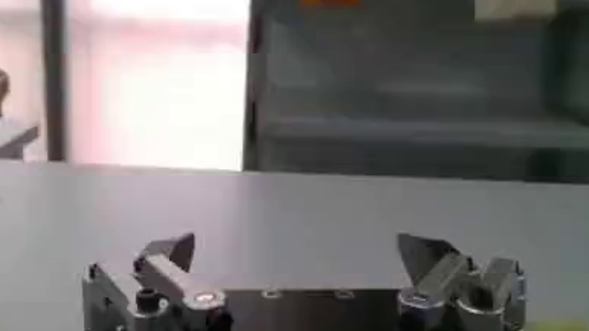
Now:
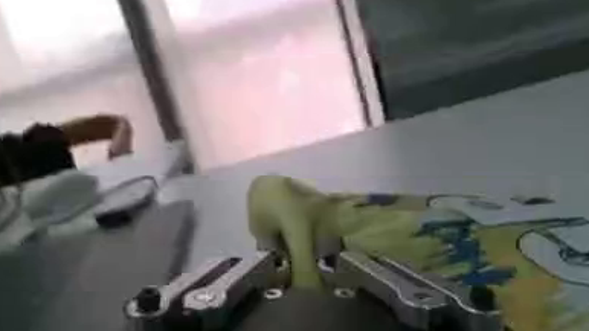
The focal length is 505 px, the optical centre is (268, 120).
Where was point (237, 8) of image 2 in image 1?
[156, 7]
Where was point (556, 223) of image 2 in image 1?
hidden
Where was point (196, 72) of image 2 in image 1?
[96, 55]
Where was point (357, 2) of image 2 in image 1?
[254, 44]
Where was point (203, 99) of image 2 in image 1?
[95, 84]
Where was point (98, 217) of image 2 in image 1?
out of view
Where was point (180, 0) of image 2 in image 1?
out of view
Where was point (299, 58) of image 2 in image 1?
[201, 75]
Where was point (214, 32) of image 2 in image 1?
[126, 22]
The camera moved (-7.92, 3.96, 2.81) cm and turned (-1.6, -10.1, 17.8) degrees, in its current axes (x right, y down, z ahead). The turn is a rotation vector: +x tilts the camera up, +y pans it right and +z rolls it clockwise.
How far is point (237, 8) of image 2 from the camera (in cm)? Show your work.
Match in image 1: (156, 7)
Lens distortion: small
With the camera's turn undone = (156, 7) rotated by (1.6, 10.1, -17.8) degrees = (215, 21)
Shift in x = 215 - 237 = -22 px
Pixels from centre = 215 - 268 = -53 px
Depth = (focal length * move right - pixels from centre * move ahead) / shift = (505 * (-7.92) - (-53) * 2.81) / (-22) = (-3999.6 - (-148.93)) / (-22) = -3850.67 / (-22) = 175.0 cm
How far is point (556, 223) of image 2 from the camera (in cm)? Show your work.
Match in image 1: hidden, so can't triangulate
Depth by eye: about 33.2 cm
